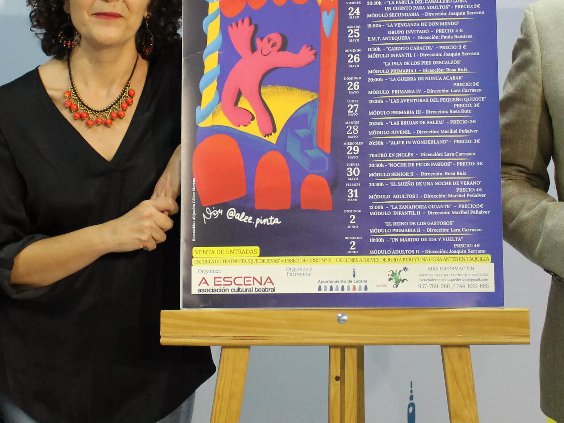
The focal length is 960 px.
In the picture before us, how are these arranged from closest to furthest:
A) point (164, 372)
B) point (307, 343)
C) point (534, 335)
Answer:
point (307, 343), point (164, 372), point (534, 335)

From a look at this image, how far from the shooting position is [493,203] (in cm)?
167

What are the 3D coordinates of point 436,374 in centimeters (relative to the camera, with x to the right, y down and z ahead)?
(48, 50, 306)

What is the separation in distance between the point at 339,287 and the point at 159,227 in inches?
13.9

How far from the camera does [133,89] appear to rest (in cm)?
189

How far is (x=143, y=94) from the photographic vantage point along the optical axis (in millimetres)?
1896

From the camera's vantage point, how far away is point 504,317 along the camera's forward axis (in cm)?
165

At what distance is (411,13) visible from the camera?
167 cm

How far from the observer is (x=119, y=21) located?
181 cm

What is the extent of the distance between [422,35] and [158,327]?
2.50 ft

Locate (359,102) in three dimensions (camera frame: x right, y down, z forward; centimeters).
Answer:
(14, -19, 166)

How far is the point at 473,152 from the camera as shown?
166cm

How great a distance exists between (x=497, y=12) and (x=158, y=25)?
35.2 inches

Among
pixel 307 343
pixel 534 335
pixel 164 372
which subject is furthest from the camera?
pixel 534 335

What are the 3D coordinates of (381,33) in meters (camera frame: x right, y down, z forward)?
(0.17, -0.31, 1.67)

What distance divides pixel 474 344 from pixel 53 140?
34.3 inches

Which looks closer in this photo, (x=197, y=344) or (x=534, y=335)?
(x=197, y=344)

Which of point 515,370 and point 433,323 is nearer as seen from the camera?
point 433,323

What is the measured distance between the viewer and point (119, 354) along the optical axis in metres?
1.86

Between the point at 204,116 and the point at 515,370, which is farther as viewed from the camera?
the point at 515,370

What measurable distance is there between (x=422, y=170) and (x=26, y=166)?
2.48ft

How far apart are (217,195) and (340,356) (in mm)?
412

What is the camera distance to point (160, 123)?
6.21 ft
